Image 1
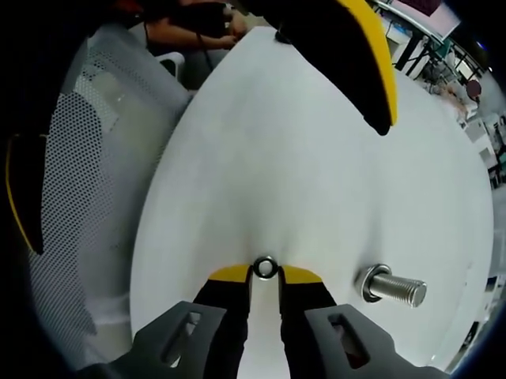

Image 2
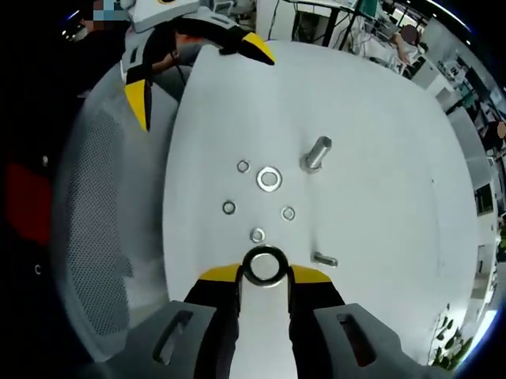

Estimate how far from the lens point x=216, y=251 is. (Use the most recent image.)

210 mm or so.

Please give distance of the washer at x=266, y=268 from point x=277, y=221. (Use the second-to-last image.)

That's roughly 38 mm.

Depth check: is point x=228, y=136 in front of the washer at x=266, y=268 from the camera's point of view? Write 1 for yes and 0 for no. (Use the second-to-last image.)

0

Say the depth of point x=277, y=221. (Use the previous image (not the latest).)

132 mm or so.

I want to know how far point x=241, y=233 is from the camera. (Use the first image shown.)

I'd estimate 129 mm.

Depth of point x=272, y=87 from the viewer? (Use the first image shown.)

Its depth is about 171 mm.

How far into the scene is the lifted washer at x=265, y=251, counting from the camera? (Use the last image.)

It's roughly 128 mm from the lens.

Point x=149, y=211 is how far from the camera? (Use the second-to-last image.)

I'd say 134 mm.

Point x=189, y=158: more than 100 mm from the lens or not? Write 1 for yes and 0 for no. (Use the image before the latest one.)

1

